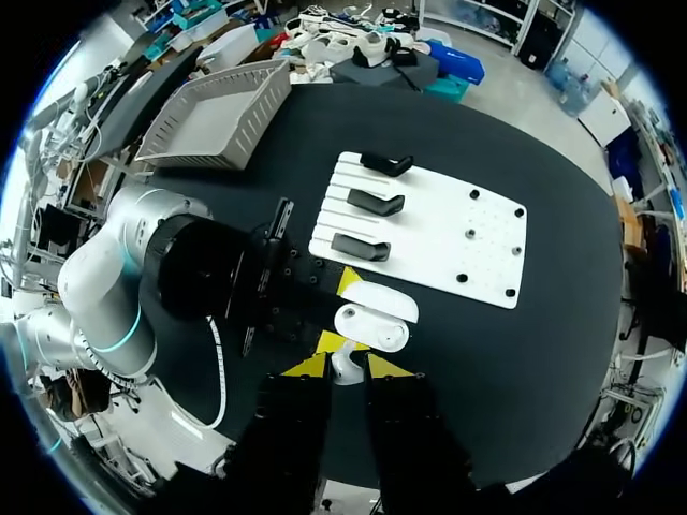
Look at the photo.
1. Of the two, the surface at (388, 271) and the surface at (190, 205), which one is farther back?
The surface at (388, 271).
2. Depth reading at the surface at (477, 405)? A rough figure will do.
10 inches.
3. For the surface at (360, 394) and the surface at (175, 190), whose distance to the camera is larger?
The surface at (175, 190).
